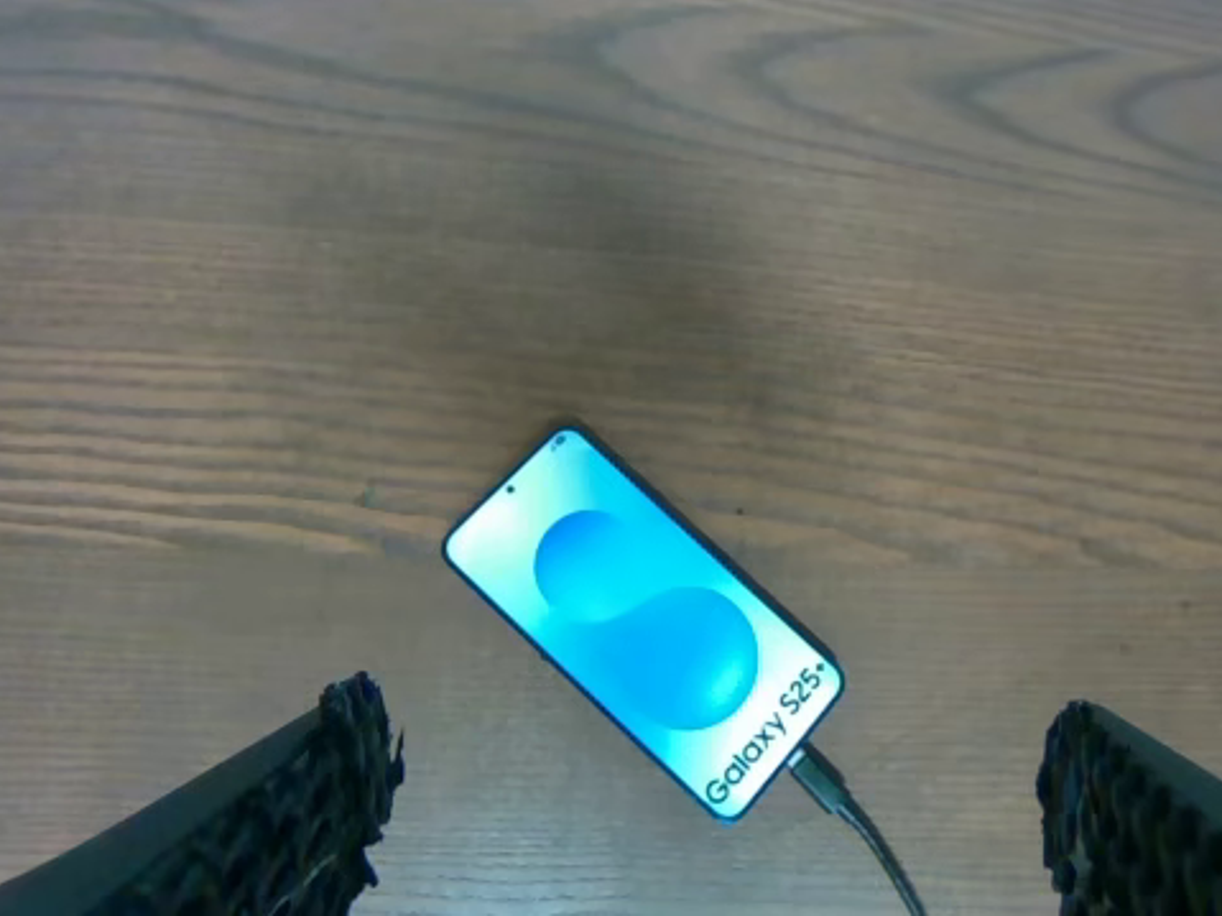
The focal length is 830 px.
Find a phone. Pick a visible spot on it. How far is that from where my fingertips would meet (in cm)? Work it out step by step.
Where the fingertips would meet: pixel (710, 750), depth ≈ 9.5 cm
Phone: pixel (687, 651), depth ≈ 32.4 cm
Ahead = object depth − fingertip depth = 32.4 − 9.5 = 22.9 cm
Right of the fingertips ≈ -1.1 cm
Down from the fingertips ≈ 4.2 cm
Distance = √(ahead² + right² + down²) = √(22.9² + (-1.1)² + 4.2²) = 23.3 cm
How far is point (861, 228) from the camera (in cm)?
40.1
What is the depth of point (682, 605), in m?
0.328
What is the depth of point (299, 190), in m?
0.366
